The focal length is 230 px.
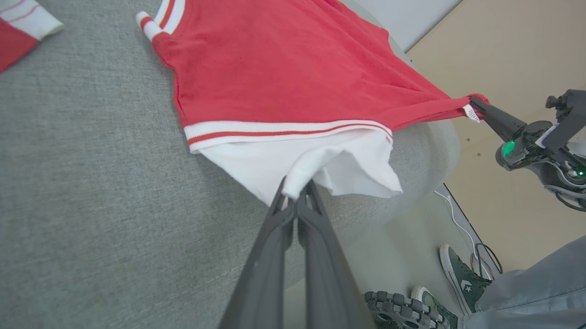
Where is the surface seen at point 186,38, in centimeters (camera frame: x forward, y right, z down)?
(15.8, -7.4, -8.8)

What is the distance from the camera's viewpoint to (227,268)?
0.125m

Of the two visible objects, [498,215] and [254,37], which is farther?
[498,215]

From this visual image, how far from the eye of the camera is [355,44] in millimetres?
321

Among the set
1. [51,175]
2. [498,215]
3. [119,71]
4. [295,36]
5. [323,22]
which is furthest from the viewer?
[498,215]

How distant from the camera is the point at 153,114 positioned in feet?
0.429

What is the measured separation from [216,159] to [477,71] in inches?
51.38

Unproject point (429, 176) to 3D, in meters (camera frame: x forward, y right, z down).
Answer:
(0.355, 0.220, 0.020)

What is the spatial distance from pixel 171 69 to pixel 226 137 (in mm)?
60

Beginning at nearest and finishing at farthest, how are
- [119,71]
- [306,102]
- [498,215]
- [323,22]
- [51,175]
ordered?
[51,175] < [119,71] < [306,102] < [323,22] < [498,215]

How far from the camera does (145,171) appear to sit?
0.118m

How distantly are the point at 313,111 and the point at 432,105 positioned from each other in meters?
0.190

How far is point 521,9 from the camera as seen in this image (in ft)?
2.799

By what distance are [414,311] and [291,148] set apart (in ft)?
1.406

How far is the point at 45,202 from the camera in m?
0.089

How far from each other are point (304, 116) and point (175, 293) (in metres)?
0.154

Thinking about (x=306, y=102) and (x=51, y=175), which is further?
(x=306, y=102)

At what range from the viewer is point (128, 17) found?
0.468 feet

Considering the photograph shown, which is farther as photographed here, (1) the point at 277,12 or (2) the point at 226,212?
(1) the point at 277,12

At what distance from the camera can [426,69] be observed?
1.149 metres

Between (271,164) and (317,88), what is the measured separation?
11.1 cm

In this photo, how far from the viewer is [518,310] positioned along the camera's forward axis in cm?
49.6

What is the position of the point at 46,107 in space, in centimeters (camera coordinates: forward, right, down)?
(10.1, -11.6, -2.7)
